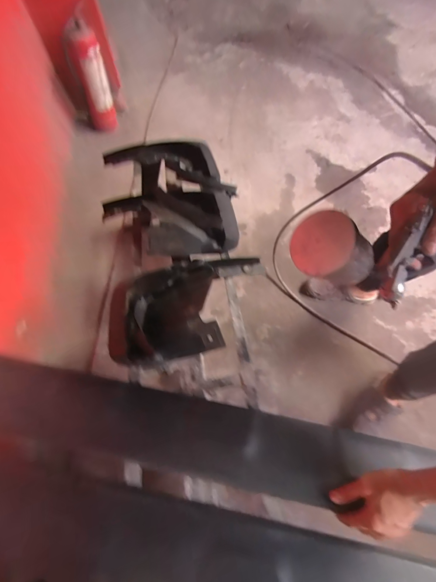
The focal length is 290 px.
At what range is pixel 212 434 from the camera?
0.543 metres

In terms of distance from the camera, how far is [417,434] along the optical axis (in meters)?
0.844

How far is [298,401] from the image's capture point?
904 mm

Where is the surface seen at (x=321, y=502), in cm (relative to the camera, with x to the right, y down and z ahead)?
(18.1, 36.6, 49.4)

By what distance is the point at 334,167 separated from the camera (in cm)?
147.0

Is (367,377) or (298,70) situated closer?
(367,377)

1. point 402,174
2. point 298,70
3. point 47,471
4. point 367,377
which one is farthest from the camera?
point 298,70

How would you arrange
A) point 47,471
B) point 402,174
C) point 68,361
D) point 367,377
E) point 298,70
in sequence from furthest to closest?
1. point 298,70
2. point 402,174
3. point 68,361
4. point 367,377
5. point 47,471

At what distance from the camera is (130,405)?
2.100 feet

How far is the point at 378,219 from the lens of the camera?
4.140ft

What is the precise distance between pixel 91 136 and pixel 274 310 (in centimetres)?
139.4

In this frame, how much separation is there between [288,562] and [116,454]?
336 mm

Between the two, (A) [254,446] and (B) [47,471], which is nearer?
(A) [254,446]

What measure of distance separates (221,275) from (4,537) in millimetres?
626

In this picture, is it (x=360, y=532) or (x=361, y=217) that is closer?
(x=360, y=532)

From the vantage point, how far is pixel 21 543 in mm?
512

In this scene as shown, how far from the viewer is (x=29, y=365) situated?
64.1cm

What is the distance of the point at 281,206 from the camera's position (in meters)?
1.344

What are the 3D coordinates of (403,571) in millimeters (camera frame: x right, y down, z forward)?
(288, 433, 432)

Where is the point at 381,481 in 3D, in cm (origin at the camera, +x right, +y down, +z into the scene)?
(25.4, 29.4, 43.4)

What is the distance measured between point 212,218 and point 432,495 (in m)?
0.697

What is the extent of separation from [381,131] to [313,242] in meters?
1.728

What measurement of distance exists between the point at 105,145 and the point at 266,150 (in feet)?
3.077
